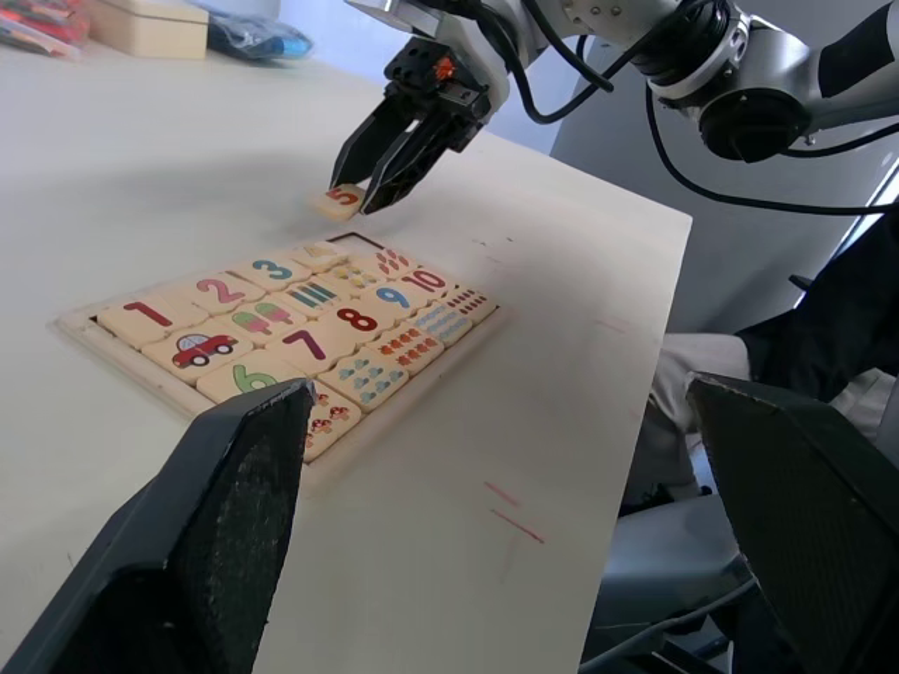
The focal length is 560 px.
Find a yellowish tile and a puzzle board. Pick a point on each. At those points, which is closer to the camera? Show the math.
Yellowish tile: pixel (254, 371), depth: about 21.9 cm
Puzzle board: pixel (344, 312), depth: about 27.8 cm
Comparison: 21.9 < 27.8
Closer: yellowish tile
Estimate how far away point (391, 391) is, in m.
0.237
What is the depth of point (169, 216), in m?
0.311
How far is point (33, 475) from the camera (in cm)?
15.6
